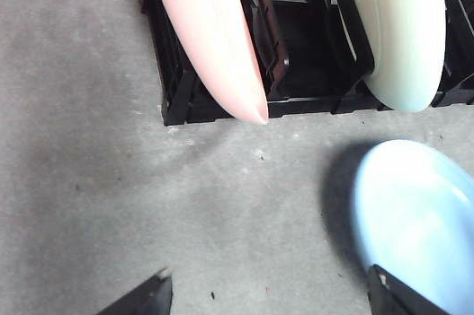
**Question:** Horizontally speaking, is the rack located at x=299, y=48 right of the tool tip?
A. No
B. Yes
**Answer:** B.

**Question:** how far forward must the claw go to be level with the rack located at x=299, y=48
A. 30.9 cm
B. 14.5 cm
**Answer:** A.

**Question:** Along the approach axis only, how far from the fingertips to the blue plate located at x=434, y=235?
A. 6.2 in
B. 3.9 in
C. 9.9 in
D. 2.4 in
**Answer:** C.

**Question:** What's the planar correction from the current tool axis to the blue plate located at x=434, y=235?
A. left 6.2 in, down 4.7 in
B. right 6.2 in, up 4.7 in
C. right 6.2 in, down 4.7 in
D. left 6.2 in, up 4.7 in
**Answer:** C.

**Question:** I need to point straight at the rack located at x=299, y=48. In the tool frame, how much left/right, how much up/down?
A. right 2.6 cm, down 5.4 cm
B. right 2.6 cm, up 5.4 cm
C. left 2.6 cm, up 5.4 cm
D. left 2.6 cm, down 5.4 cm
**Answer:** B.

